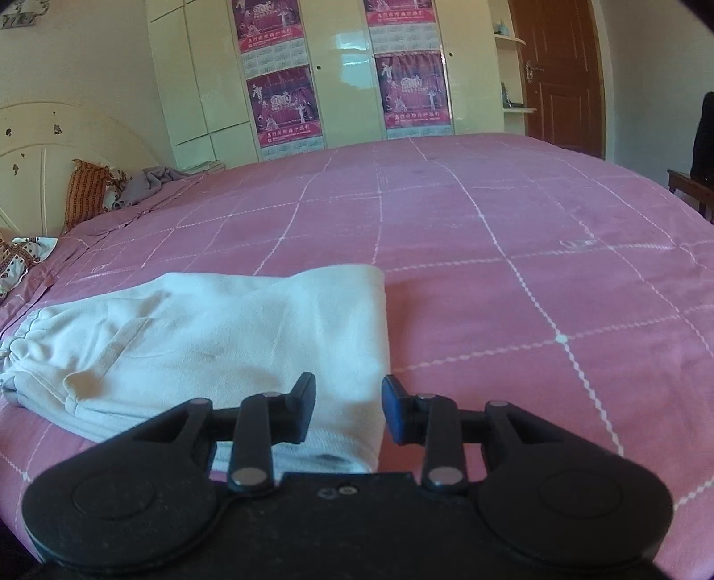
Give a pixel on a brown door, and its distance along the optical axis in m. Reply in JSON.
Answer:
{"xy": [558, 67], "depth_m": 1.727}

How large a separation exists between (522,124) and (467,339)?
2.552 m

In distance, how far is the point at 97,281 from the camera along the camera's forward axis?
1.830 feet

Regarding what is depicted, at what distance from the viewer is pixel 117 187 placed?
45.04 inches

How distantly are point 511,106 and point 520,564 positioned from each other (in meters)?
2.525

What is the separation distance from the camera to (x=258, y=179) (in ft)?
3.169

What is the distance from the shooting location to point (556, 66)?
172.4cm

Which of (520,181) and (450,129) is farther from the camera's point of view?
(450,129)

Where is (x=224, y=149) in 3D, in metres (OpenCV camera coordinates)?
(-0.821, -1.001, 1.827)

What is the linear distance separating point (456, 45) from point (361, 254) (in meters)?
1.878

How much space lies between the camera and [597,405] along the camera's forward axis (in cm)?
16.7

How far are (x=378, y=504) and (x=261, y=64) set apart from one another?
84.51 inches

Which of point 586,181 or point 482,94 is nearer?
point 586,181

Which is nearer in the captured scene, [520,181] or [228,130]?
[520,181]

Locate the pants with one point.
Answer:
[214, 344]

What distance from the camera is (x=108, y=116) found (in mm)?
1144

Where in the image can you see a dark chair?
(696, 179)

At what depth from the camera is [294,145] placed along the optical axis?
182.9cm

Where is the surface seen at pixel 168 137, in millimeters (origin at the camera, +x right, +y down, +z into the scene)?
(-1228, -1127, 1741)

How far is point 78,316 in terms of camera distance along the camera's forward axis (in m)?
0.382
